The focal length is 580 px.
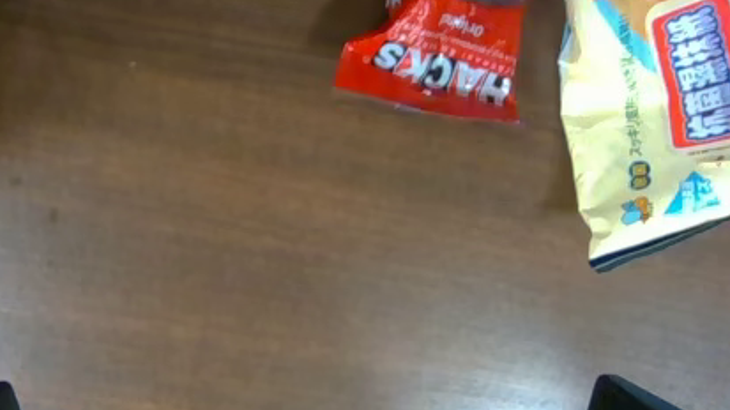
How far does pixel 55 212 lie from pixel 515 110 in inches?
11.78

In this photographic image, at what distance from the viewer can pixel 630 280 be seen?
41.9 centimetres

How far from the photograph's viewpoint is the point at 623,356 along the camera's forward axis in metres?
0.426

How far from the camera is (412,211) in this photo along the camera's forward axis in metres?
0.388

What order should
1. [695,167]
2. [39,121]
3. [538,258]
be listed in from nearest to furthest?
[39,121]
[695,167]
[538,258]

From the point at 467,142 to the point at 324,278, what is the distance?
0.430ft

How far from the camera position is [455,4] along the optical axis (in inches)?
13.27

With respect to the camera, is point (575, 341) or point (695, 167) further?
point (575, 341)

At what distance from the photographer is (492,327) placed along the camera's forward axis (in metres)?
0.408

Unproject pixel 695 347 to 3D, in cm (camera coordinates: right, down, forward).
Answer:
(23.7, 10.3, 43.4)

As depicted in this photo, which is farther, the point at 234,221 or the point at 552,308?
the point at 552,308

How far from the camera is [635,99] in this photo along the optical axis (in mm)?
367

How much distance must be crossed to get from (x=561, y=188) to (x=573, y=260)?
2.04 inches

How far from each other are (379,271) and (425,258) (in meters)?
0.032

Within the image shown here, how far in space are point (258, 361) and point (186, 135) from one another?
0.159 metres

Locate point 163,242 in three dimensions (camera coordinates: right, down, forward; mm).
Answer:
(-132, 25, 365)

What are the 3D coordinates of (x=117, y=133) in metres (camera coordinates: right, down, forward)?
(-0.158, -0.046, 0.352)

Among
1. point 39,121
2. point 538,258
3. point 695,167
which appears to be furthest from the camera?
point 538,258

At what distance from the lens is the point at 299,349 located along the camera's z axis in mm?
388

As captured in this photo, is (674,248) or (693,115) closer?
(693,115)

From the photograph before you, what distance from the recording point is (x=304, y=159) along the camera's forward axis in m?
0.373

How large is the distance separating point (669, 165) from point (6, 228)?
1.373 ft

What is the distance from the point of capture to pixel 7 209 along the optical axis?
0.346 meters
